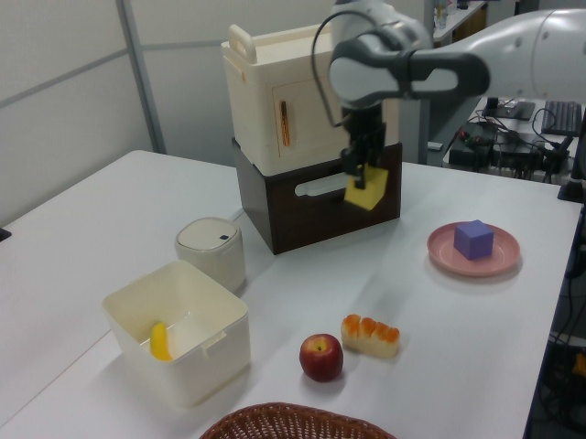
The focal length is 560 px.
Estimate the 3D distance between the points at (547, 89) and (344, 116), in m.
0.402
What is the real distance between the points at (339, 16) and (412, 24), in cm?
11.9
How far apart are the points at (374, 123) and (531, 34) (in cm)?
36.7
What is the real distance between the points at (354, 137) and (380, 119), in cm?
5.6
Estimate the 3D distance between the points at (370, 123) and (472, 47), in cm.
31.5
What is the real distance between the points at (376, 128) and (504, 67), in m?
0.342
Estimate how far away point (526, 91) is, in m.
0.698
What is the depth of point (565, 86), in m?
0.654
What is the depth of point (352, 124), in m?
1.007
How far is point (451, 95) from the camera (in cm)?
73.5
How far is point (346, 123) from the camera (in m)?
1.018
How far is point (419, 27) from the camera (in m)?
0.857
